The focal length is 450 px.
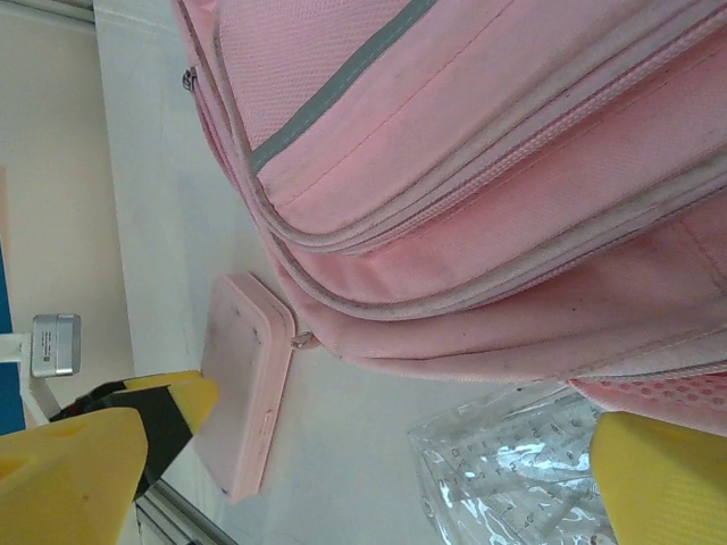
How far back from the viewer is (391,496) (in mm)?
282

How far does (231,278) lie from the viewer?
1.209 ft

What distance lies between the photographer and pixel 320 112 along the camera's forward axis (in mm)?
148

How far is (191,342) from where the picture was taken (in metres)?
0.485

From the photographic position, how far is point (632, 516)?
81 mm

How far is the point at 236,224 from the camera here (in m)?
0.386

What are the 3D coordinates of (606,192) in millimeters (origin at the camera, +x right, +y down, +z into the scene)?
(61, -20, 110)

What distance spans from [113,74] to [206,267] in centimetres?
34.3

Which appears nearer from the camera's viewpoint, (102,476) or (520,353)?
(102,476)

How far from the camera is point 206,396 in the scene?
29.8 cm

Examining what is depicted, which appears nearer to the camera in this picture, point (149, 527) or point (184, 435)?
point (184, 435)

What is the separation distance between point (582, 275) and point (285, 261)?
112 mm

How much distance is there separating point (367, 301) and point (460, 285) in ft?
0.124

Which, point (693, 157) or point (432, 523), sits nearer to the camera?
point (693, 157)

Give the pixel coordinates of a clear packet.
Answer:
(511,472)

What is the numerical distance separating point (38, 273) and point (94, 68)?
0.322 metres

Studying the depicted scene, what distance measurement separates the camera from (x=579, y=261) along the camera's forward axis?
121 millimetres

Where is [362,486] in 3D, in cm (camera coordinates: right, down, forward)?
(0.1, 14.5, 30.1)
